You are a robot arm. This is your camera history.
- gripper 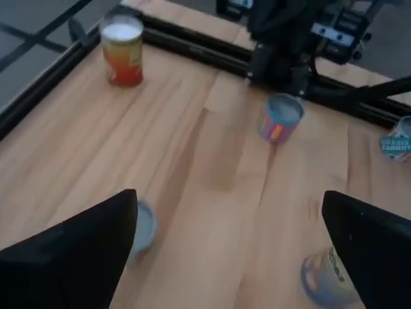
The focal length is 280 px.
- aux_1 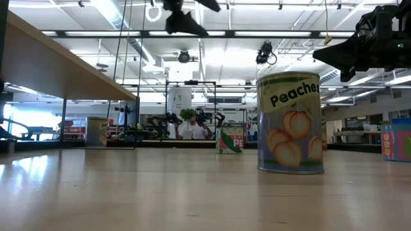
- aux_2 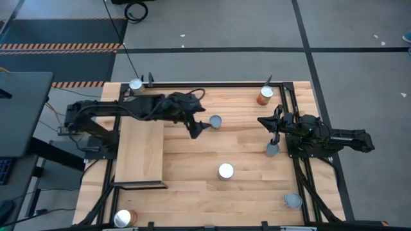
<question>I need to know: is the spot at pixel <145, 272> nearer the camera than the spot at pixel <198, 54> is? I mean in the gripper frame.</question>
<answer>yes</answer>
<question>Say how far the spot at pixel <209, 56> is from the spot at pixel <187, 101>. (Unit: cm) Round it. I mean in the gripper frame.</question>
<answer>approximately 13 cm</answer>
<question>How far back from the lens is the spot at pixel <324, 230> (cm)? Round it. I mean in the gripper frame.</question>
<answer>approximately 41 cm</answer>
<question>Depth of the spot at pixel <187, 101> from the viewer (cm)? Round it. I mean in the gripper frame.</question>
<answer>approximately 52 cm</answer>
